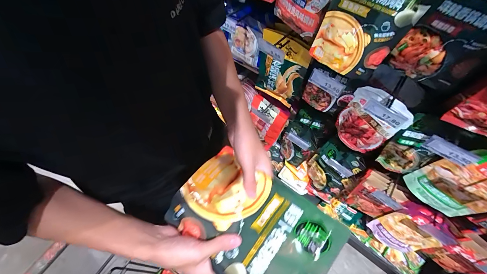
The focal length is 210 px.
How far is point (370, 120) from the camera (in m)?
0.686
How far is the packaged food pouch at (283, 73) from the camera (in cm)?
81.8
